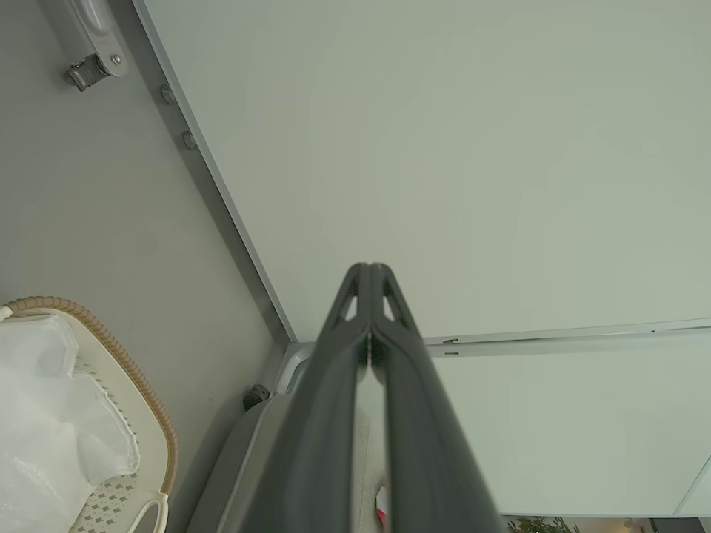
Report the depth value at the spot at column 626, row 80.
The spot at column 626, row 80 sits about 549 mm away.

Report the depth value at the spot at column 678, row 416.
It's about 870 mm away.

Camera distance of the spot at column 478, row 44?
Looks like 570 mm.

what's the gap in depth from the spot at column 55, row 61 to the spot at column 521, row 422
440 mm.

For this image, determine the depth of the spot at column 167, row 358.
665 mm.

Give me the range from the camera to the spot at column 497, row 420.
993 mm, roughly.

